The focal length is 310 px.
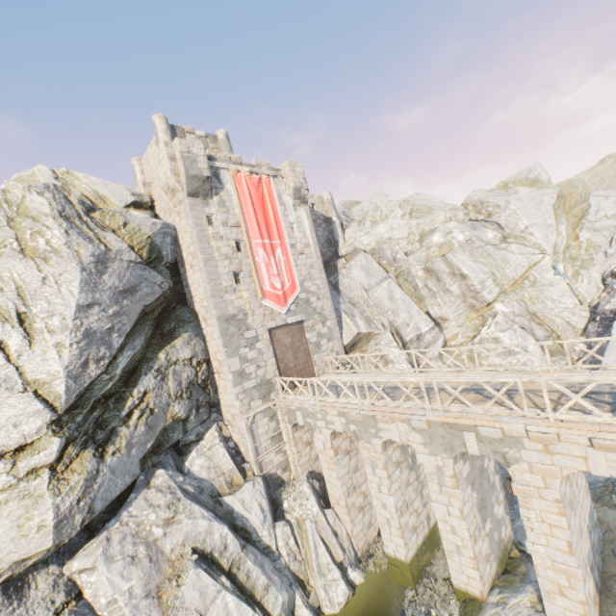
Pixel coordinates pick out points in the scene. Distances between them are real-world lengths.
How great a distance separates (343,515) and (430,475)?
21.1 ft

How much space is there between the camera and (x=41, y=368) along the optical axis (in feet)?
35.6

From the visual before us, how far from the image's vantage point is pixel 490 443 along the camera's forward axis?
984 centimetres

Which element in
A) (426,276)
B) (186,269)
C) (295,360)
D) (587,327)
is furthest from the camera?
(426,276)

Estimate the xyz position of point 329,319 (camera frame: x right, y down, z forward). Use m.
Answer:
(1.54, 0.79, 21.89)

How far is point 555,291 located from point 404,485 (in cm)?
1877

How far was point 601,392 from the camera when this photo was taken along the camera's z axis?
9.40 meters

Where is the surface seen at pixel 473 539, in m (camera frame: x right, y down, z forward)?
(5.94, 8.33, 11.09)

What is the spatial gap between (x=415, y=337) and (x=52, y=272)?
22.5 meters

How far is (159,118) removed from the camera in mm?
20953

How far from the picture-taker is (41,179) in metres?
15.8

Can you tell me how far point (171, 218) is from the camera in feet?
58.4

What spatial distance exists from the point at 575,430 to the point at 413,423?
15.5 ft

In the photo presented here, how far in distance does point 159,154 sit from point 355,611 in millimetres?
23456

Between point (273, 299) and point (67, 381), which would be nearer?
point (67, 381)

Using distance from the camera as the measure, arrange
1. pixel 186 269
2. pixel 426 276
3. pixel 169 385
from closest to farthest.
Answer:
pixel 169 385, pixel 186 269, pixel 426 276

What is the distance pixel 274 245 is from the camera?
1948 centimetres

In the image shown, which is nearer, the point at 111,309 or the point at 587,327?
the point at 111,309

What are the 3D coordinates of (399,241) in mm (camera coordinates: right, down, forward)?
(8566, -6234, 28703)

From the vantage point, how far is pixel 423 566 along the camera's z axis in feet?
45.3

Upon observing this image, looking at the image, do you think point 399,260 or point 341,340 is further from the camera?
point 399,260

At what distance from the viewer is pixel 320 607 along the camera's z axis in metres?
13.5

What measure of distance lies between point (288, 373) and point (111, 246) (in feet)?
37.5
